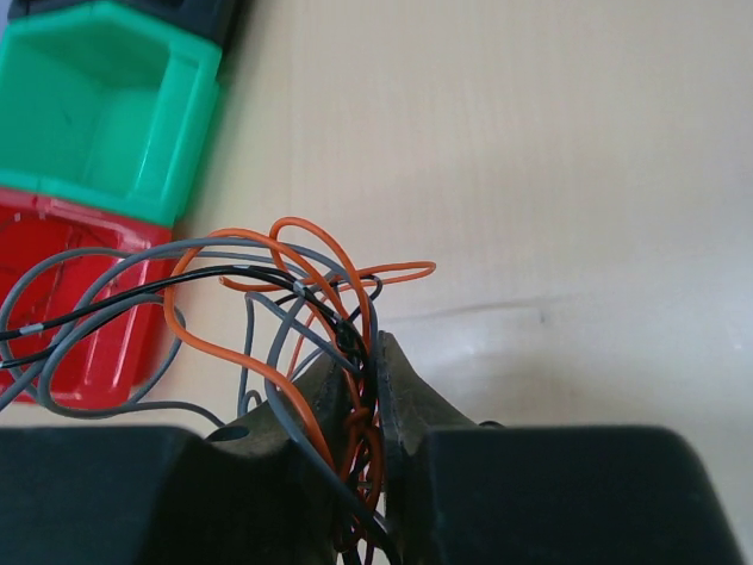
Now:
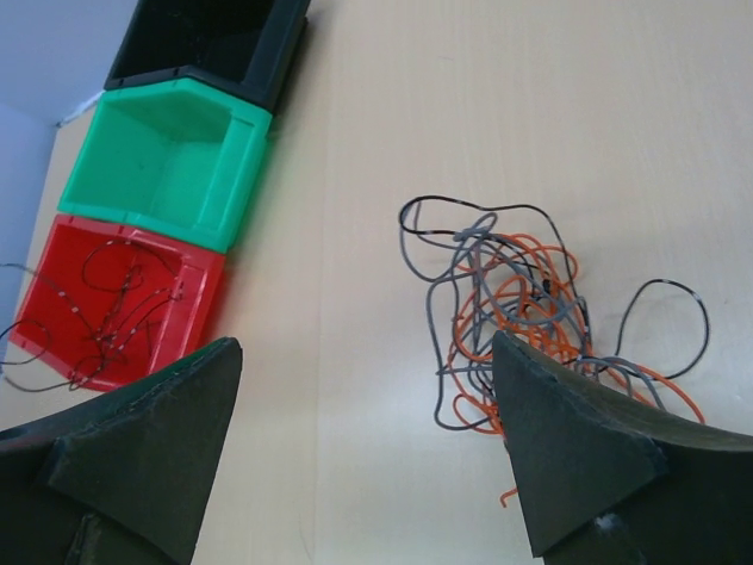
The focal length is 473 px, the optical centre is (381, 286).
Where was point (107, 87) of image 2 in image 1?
[11, 16]
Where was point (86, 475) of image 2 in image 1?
on the gripper
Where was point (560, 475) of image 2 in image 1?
on the gripper
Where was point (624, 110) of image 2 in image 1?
[690, 32]
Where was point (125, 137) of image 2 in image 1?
[44, 82]
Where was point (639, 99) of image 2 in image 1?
[711, 16]
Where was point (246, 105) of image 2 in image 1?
[187, 37]
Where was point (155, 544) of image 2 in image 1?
on the gripper
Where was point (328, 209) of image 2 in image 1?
[297, 170]
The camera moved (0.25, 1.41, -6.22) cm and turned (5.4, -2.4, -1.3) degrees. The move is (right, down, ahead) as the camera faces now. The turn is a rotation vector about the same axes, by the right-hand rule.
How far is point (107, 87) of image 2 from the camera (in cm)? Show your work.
Same point in image 1: (11, 16)
Lens distortion: small
Without the rotation = (11, 16) rotated by (-5.4, 2.4, 1.3) degrees = (63, 72)
Disparity in x = 63 − 107 = -44 px
Pixels from centre = 63 − 381 = -318 px
Depth = (focal length × move right − pixels from centre × move ahead) ÷ disparity = (473 × 0.25 − (-318) × (-6.22)) ÷ (-44) = (118.25 − 1977.96) ÷ (-44) = -1859.71 ÷ (-44) = 42.3 cm
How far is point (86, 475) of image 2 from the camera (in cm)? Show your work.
Same point in image 1: it moves with the camera, so can't triangulate
Estimated depth ≈ 7.2 cm
